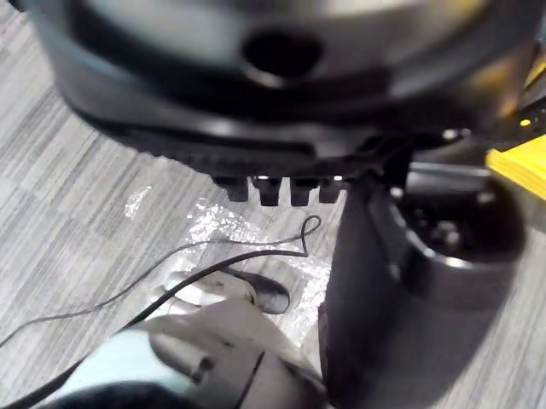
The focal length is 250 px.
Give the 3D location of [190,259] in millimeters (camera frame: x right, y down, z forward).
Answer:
(-229, 100, 623)

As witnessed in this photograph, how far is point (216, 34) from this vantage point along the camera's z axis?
0.128 ft

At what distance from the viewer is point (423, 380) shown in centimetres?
5.4

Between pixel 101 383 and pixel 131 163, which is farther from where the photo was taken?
pixel 131 163

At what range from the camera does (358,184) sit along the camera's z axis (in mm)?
58

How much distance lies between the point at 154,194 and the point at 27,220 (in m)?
0.33

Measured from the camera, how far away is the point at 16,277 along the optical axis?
2.017 feet

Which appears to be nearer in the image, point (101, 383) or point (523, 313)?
point (101, 383)

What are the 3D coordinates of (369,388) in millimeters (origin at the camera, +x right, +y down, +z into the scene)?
(21, 42, 63)

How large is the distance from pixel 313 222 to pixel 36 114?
79.7 cm

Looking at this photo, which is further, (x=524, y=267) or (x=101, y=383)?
(x=524, y=267)

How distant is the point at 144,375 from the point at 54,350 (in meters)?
0.77

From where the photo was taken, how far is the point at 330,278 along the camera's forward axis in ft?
0.26

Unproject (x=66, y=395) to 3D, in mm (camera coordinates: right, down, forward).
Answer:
(-63, 51, 72)

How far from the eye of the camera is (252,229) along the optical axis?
0.64 metres

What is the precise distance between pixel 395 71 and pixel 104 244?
2.476 ft

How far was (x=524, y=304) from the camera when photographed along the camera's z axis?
625mm

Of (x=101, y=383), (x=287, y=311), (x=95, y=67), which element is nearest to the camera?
(x=95, y=67)

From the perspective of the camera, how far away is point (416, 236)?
43 millimetres

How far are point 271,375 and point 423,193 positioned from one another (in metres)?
0.08

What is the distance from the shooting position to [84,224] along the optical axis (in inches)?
25.08

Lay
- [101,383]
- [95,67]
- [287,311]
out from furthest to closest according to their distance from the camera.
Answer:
[287,311] → [101,383] → [95,67]

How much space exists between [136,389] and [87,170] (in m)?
0.76
